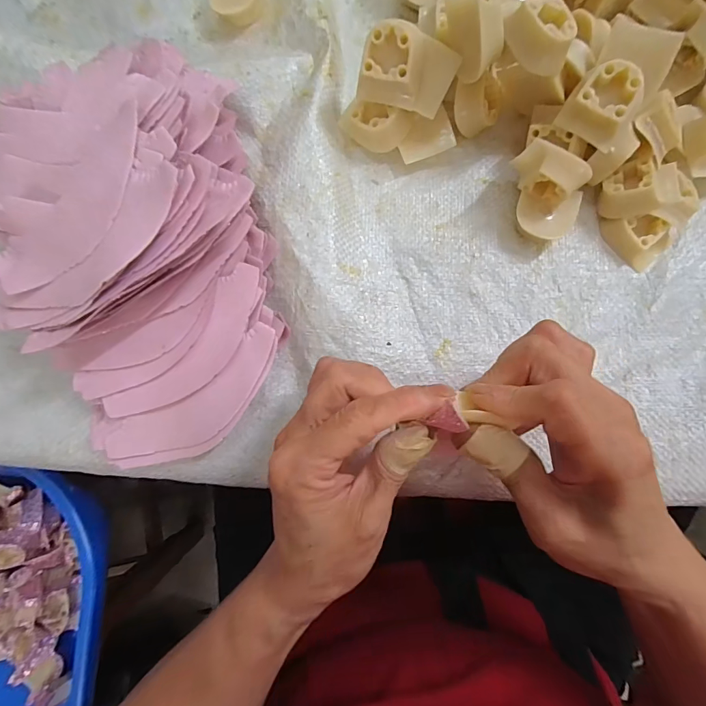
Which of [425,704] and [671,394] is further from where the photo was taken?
[671,394]

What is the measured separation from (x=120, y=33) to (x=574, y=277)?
378mm

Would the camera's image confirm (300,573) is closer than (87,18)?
Yes

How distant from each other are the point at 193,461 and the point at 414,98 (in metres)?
0.268

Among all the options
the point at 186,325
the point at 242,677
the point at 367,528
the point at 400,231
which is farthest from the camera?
the point at 400,231

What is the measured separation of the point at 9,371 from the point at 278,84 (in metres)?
0.259

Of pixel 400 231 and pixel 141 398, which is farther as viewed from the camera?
pixel 400 231

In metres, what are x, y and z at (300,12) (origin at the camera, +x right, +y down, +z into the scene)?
(-0.036, -0.241, 0.265)

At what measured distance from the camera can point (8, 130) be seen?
21.8 cm

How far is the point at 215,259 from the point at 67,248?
2.81 inches

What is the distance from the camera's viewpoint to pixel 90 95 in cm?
21.8

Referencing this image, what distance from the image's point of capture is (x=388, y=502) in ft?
0.593

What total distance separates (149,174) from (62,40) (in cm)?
18.7

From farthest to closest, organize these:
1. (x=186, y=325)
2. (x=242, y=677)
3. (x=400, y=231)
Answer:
(x=400, y=231) > (x=186, y=325) > (x=242, y=677)

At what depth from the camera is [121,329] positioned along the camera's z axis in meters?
0.238

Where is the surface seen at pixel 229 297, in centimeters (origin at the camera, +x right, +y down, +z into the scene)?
(-7.4, -3.5, 24.1)

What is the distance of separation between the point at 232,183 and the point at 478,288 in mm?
170

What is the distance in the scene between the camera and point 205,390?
239mm

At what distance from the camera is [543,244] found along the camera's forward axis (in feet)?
0.867

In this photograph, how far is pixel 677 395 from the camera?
0.249 metres

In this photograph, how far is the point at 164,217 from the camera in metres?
0.196

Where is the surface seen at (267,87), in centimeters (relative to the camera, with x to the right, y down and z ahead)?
(-5.9, -18.7, 26.7)

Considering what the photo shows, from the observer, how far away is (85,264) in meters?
0.208
